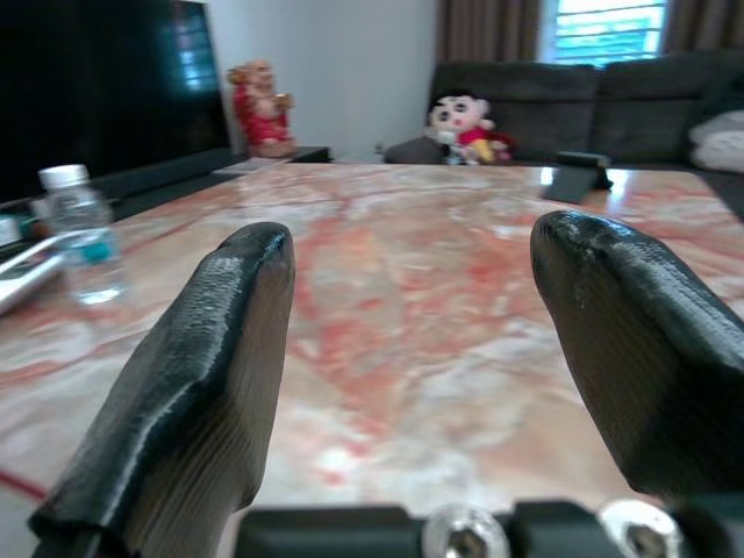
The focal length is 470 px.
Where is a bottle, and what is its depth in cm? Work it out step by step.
Position in the image: (78, 209)
Edges: (68, 166), (100, 303)
Apparent span = sqrt((100 - 68)^2 + (303 - 166)^2) = 141 px
Actual span ≈ 13.9 cm
Depth = focal length * actual span / apparent span = 470 * 13.9 / 141 = 46.3 cm
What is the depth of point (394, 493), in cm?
25.0
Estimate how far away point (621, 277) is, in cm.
6.8
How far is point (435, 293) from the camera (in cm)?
45.4
